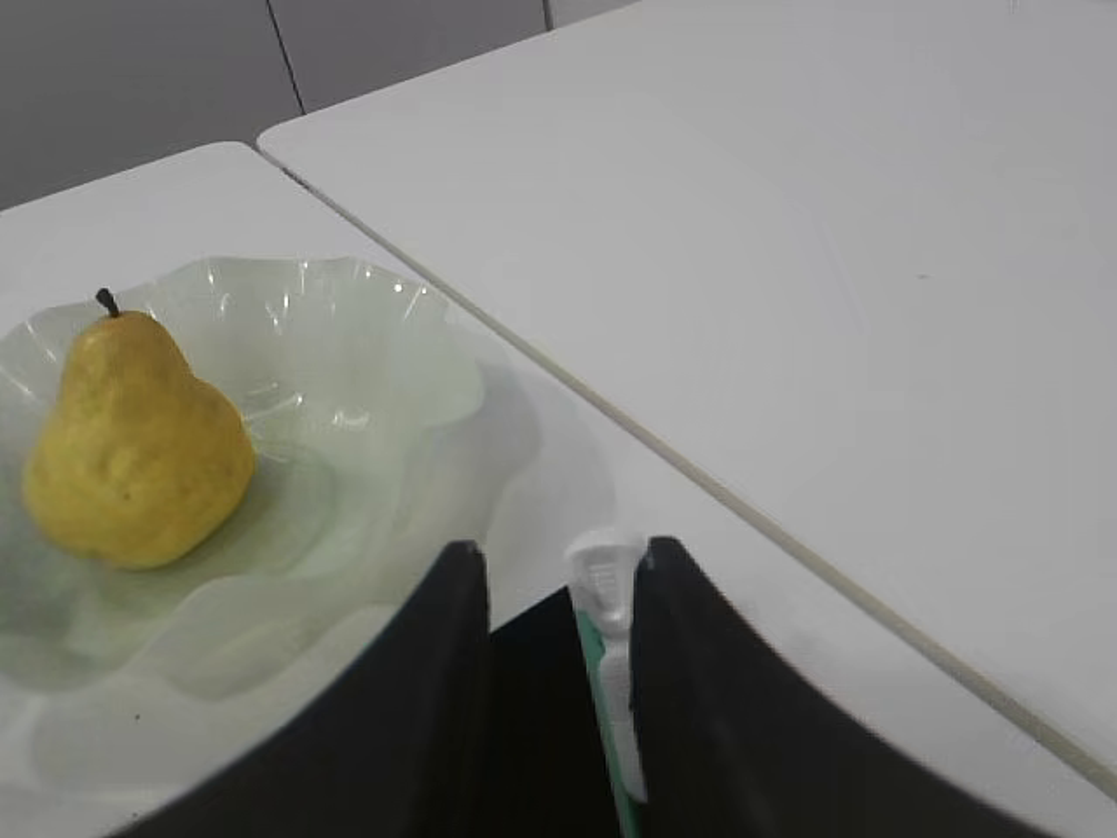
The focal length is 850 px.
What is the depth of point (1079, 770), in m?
0.23
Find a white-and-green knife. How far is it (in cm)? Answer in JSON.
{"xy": [606, 631], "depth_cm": 15.4}
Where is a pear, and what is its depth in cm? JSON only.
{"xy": [138, 458], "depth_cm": 28.8}
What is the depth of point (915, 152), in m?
0.53
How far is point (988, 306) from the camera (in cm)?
39.2
